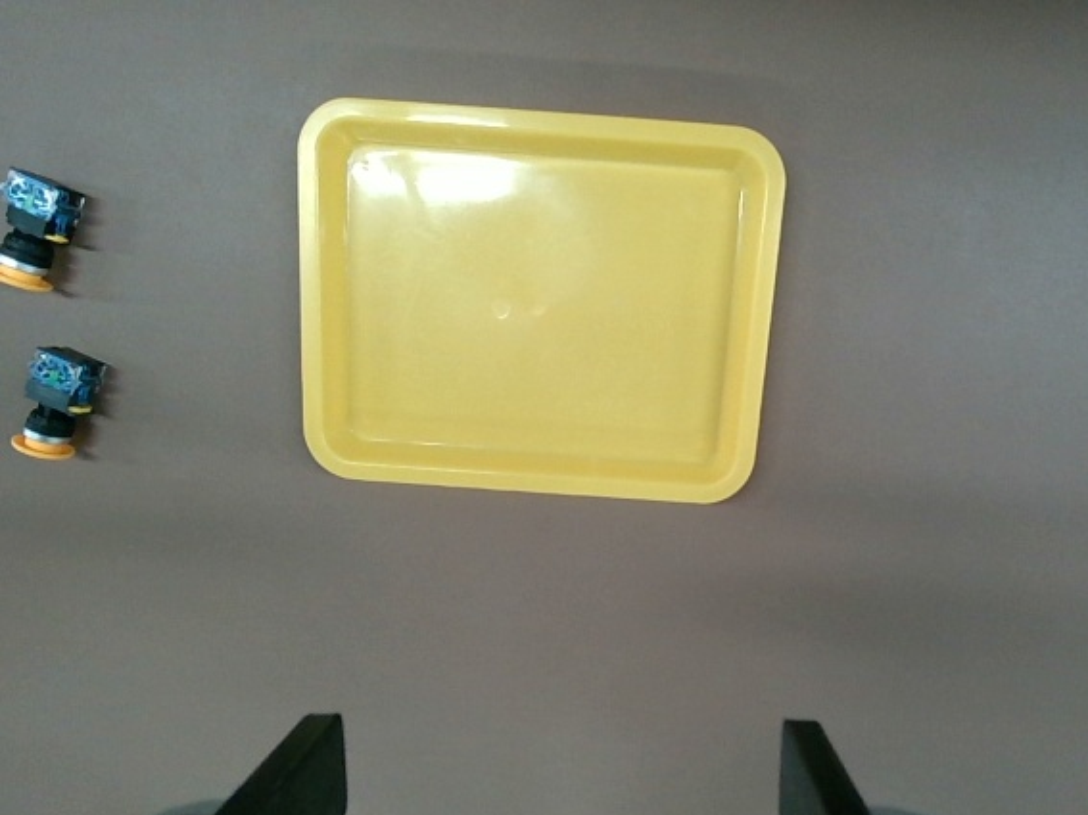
Would the yellow tray at pixel (540, 286) go between two walls 20 centimetres apart? Yes or no? Answer: No
i need the depth for the yellow tray at pixel (540, 286)
I need it in centimetres. Answer: ~55.1 centimetres
